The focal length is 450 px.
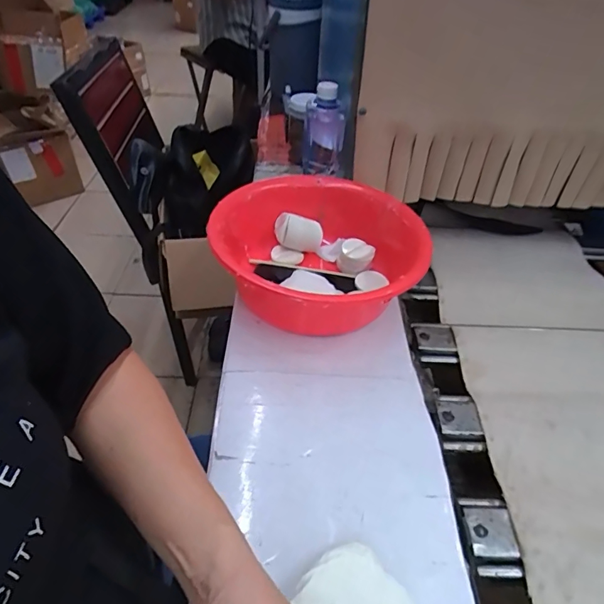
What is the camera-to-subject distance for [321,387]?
1.698ft

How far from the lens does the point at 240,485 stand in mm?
433

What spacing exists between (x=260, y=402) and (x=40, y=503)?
0.997 feet

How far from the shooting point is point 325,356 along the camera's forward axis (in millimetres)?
557

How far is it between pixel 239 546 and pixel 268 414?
20.7 cm

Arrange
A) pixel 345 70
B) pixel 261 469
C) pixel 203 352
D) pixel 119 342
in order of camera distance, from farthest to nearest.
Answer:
pixel 203 352
pixel 345 70
pixel 261 469
pixel 119 342

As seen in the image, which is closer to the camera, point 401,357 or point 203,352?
point 401,357

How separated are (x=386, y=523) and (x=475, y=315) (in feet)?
1.269

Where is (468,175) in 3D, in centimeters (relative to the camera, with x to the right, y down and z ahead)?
(26.3, -19.9, 70.4)

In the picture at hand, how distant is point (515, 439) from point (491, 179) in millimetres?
385

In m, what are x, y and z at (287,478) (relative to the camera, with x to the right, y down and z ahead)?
(-0.014, 0.173, 0.437)

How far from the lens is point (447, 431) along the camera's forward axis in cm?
53.7

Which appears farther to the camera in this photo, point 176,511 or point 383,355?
point 383,355

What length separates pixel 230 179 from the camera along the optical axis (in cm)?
104.2

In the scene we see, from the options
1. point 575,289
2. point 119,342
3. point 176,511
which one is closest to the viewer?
point 176,511

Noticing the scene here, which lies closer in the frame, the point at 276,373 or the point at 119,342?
the point at 119,342

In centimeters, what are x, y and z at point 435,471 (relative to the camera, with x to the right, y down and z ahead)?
(13.6, 17.3, 45.5)

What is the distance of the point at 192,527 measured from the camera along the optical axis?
0.296 meters

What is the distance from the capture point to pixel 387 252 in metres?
0.713

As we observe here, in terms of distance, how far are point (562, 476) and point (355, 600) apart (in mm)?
293

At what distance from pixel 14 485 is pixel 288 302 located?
1.053 ft

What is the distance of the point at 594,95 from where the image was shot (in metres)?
0.570

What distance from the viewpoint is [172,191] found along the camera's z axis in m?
1.082
